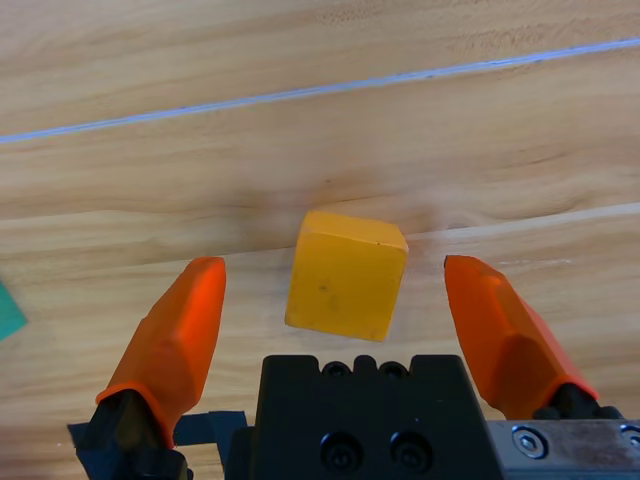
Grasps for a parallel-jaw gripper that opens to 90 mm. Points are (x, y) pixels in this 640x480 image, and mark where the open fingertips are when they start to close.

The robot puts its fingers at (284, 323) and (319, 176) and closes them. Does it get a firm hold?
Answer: Yes

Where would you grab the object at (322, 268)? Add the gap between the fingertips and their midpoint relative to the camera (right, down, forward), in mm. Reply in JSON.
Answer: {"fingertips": [[272, 250], [412, 274]], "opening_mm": 63, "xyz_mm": [10, 6, 173]}

